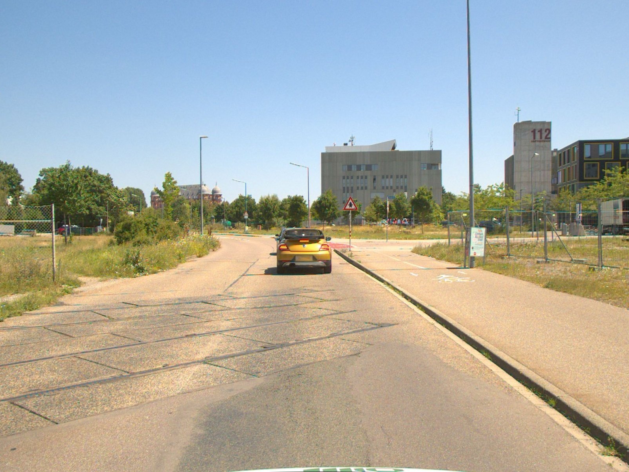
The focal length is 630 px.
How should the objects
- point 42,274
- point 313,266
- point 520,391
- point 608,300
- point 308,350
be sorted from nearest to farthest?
point 520,391 < point 308,350 < point 608,300 < point 42,274 < point 313,266

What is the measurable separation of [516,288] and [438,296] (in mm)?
2063

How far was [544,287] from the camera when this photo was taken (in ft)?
46.0

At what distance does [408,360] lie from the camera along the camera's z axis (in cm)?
728

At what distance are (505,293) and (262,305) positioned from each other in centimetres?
504

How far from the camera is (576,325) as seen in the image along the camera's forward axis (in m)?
9.04

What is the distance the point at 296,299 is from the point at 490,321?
502 centimetres

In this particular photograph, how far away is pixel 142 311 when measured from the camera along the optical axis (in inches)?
456

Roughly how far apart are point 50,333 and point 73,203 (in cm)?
3597

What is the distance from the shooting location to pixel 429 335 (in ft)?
29.3

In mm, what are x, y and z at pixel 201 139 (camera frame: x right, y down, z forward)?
(-8760, -7096, 49111)

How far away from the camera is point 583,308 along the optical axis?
1066cm

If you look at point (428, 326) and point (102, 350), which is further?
point (428, 326)

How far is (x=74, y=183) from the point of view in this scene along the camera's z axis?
4131 cm

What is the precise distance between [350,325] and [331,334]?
858 millimetres

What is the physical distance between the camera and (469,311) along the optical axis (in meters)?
10.7

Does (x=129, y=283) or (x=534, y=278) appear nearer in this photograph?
(x=534, y=278)

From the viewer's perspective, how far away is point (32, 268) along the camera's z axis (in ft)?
53.6

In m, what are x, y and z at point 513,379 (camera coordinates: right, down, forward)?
(2.00, 1.38, 6.39)

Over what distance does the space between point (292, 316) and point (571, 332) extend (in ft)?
15.2

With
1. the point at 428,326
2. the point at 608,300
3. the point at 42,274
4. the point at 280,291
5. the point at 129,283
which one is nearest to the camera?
the point at 428,326

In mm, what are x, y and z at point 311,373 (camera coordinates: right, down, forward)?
(-28, 1385, 6703)

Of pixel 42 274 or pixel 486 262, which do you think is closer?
pixel 42 274
